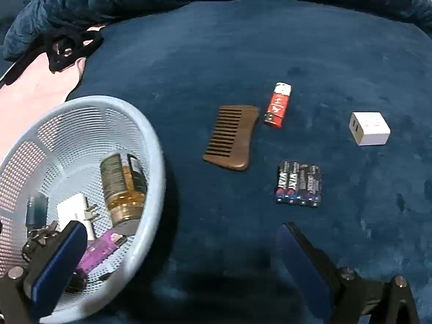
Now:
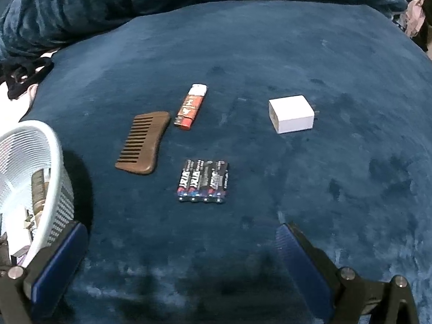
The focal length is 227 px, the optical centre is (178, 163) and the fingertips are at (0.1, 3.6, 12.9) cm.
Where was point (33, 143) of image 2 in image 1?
[99, 122]
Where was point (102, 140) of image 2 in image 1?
[182, 127]
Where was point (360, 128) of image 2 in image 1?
[419, 149]
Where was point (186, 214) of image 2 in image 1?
[283, 216]
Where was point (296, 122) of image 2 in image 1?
[376, 137]
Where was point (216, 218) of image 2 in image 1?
[311, 221]
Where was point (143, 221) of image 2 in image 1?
[239, 221]
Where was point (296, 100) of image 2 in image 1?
[375, 116]
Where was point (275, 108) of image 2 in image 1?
[359, 121]
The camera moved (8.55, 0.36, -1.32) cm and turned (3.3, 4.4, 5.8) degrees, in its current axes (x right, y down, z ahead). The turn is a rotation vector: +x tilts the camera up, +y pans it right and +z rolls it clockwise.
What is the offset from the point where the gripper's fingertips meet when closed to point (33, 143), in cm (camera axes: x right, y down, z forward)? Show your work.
Same point in image 1: (99, 122)
Lens distortion: too large to triangulate
Depth by eye ≈ 27.8 cm
Right of the camera ≈ -20.9 cm
Down from the camera ≈ -2.8 cm
From the fingertips = (right, down, depth) - fingertips = (-20.9, -2.8, 27.8) - (0.1, 3.6, 12.9) = (-21.0, -6.4, 14.9) cm
If I closed now, would that point be between the fingertips? no
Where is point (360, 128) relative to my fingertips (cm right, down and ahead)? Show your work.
Same point in image 1: (419, 149)
Lens distortion: too large to triangulate
Depth by eye ≈ 21.3 cm
Right of the camera ≈ 22.7 cm
Down from the camera ≈ -4.4 cm
From the fingertips = (right, down, depth) - fingertips = (22.7, -4.4, 21.3) - (0.1, 3.6, 12.9) = (22.6, -8.0, 8.4) cm
If I closed now, would that point be between the fingertips? no
